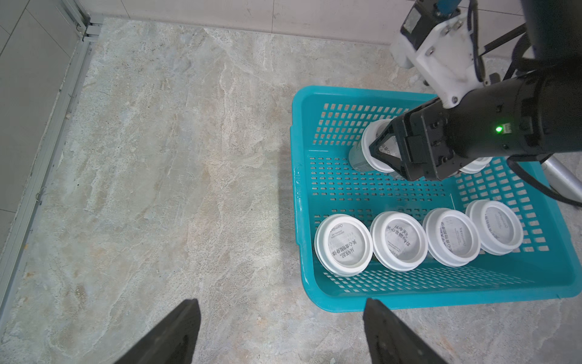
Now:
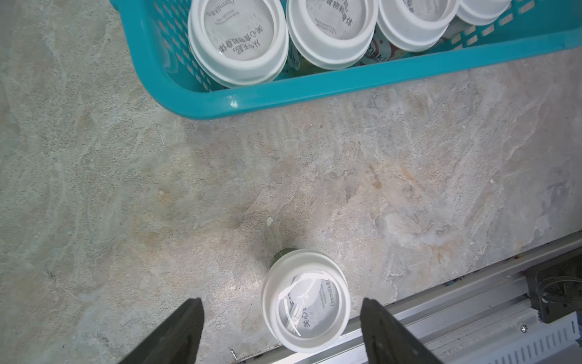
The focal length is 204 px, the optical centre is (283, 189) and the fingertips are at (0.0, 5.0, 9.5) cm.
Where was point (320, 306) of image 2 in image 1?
out of view
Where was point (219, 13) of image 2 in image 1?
[333, 231]
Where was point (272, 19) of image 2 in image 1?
[364, 240]
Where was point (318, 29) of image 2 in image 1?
[389, 250]
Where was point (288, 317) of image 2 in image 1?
out of view
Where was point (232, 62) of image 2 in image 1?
[338, 263]
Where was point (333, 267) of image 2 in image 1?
out of view
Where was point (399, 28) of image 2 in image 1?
[441, 255]
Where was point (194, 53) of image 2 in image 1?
[318, 253]
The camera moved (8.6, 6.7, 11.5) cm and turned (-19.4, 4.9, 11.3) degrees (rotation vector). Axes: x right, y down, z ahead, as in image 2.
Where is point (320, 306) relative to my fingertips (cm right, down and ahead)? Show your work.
In image 1: out of view, so can't triangulate
Depth ~ 14.9 cm
Right of the camera ~ 2.7 cm
Down from the camera ~ 8.0 cm
Offset = (right, down, depth) - fingertips = (2.7, 8.0, 14.9) - (0.0, 5.0, 9.5) = (2.7, 3.0, 5.4) cm
Would the fingertips close on that exact spot? no
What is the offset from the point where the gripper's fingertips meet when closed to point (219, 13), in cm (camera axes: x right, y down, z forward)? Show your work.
In image 1: (333, 231)
Lens distortion: small, but non-square pixels can throw off triangulation
Depth ~ 14.4 cm
Right of the camera ~ -4.5 cm
Down from the camera ~ -11.7 cm
Offset = (right, down, depth) - fingertips = (-4.5, -11.7, 14.4) - (0.0, 5.0, 9.5) = (-4.5, -16.7, 4.9) cm
Would the fingertips close on that exact spot? no
